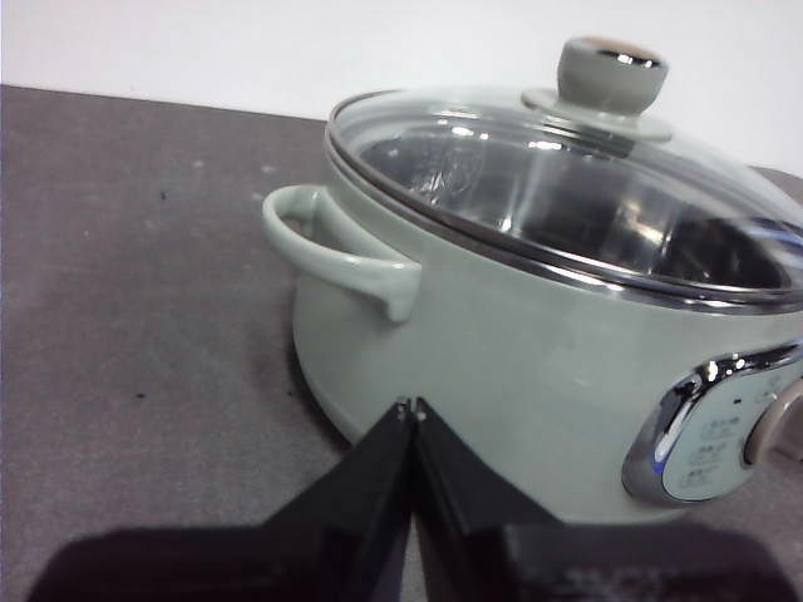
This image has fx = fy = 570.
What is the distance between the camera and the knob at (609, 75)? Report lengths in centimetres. The estimated depth of the knob at (609, 75) from the camera is 24 centimetres.
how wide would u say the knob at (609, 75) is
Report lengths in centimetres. The knob at (609, 75) is roughly 3 centimetres across.
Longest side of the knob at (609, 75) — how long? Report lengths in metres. The estimate for the length of the knob at (609, 75) is 0.05 metres.
